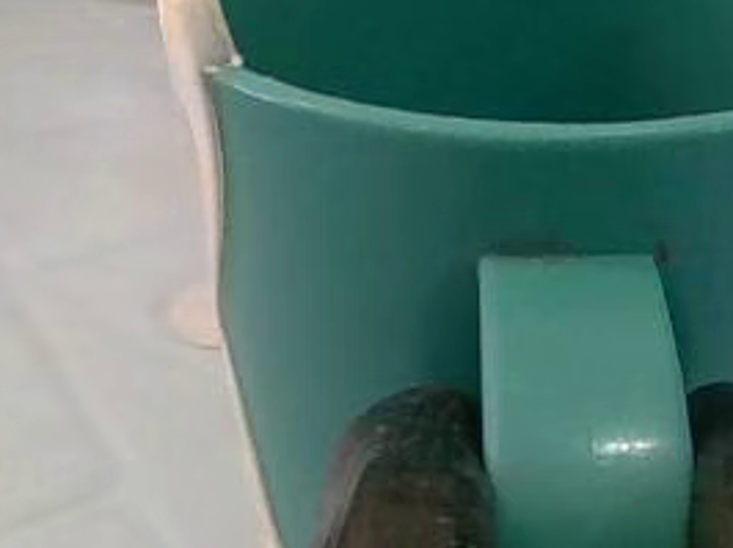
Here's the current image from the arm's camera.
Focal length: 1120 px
Checking: how far is the teal mug at (560, 213) from my camera right now? Report lengths in metres. Roughly is fine.
approximately 0.09 metres
Checking: how far is the surface at (238, 141) from my camera right now? Report lengths in metres. Roughly is fine.
approximately 0.11 metres
Checking: how far is the surface at (221, 158) from my camera right now? Report lengths in metres. Roughly is fine.
approximately 0.12 metres
Checking: how far is the surface at (323, 251) from my camera right now? Report lengths in metres. Roughly is fine.
approximately 0.11 metres
Checking: how far is the surface at (279, 532) from my camera right now? Report lengths in metres. Roughly is fine.
approximately 0.16 metres
